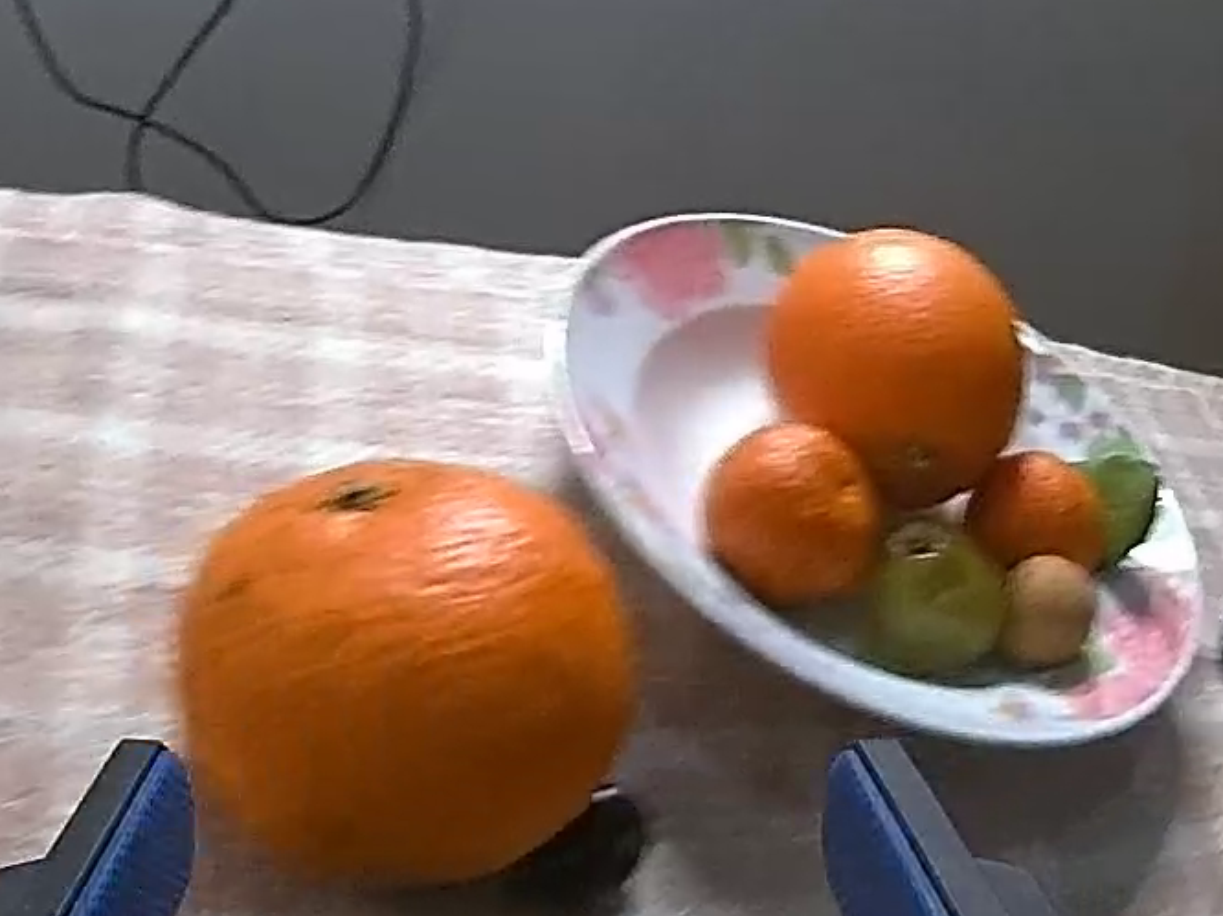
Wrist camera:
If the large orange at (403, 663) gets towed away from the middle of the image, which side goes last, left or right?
right

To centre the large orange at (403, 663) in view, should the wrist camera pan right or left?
left

